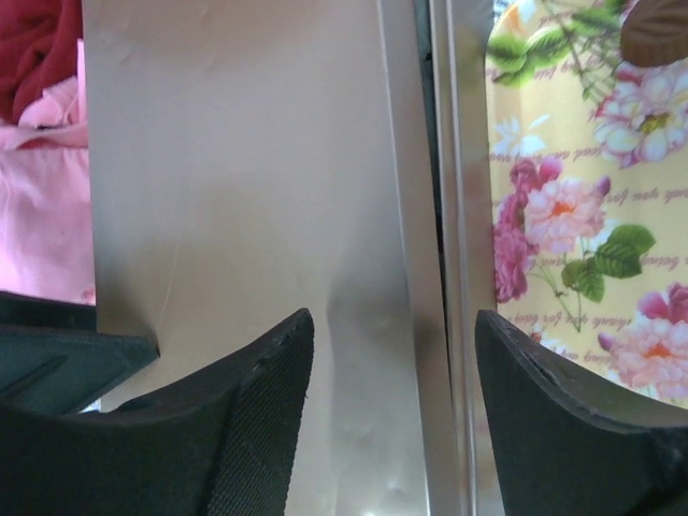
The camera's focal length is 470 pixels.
- the brown lid separation from fingertips (centimetres): 14.2
- depth to the flower-patterned tray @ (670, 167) (centimetres): 16.8
